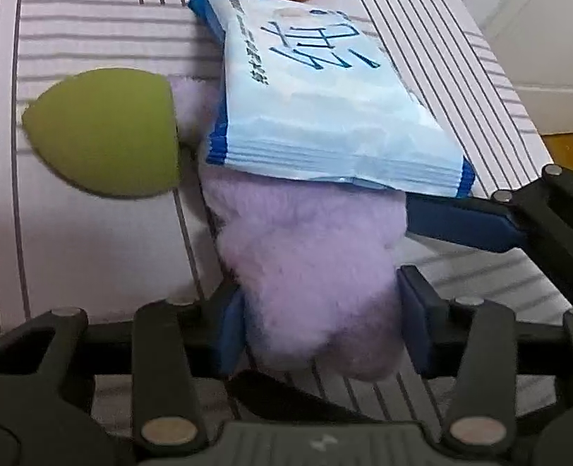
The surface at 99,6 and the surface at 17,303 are 13.1 cm apart.
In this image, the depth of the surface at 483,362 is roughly 8.2 cm.
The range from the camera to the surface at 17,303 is 14.4 cm.
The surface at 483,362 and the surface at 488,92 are 24.0 cm apart.
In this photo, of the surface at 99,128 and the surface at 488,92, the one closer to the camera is the surface at 99,128.
